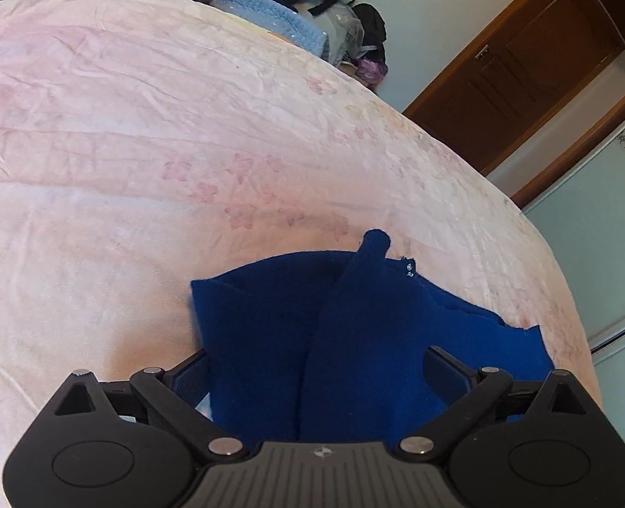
<question>how far away is the partly folded blue garment located at (361, 331) from the camera in this shot
(in cm) No need to be exact.</question>
<answer>18 centimetres.</answer>
<question>If I'm looking through this camera, how far away is the pink bed located at (152, 165), in cm? No need to be exact.</question>
<answer>Roughly 18 centimetres.</answer>
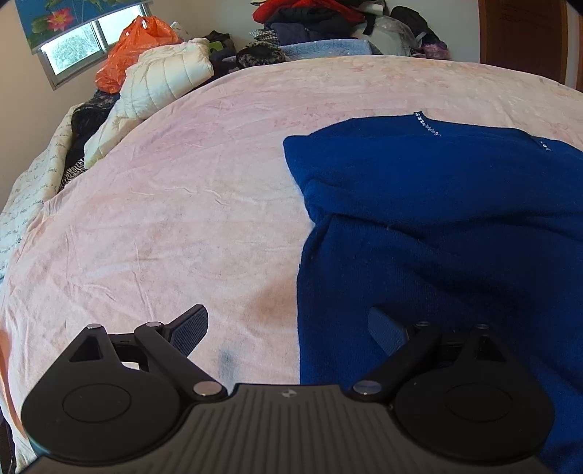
<question>how far away is the pink bed cover located at (182, 190) from the camera in this shot
(in cm) No need to be exact.</question>
<answer>30 centimetres.</answer>
<question>If I'm looking through this camera, how far away is the surface at (204, 213), in cm? No need to be exact.</question>
<answer>Roughly 26 centimetres.</answer>
